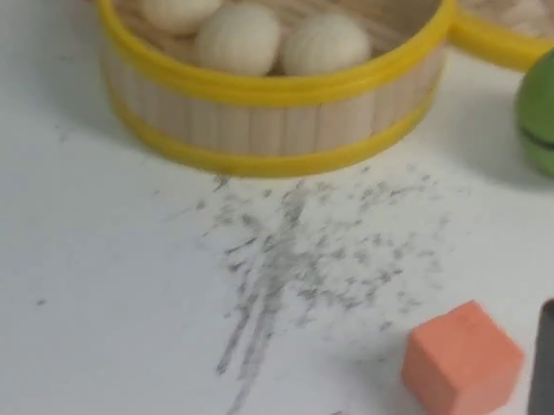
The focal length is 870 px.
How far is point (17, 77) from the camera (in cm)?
59.6
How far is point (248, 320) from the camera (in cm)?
42.9
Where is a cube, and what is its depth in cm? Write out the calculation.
Position in the image: (461, 358)
Edges: (427, 321), (495, 409)
Size in pixels = sqrt((495 - 427)**2 + (409 - 321)**2) = 111 px
True size ~ 4.8 cm
Distance from the camera = focal length * true size / size in pixels = 870 * 4.8 / 111 = 37.6 cm
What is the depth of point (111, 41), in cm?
51.4
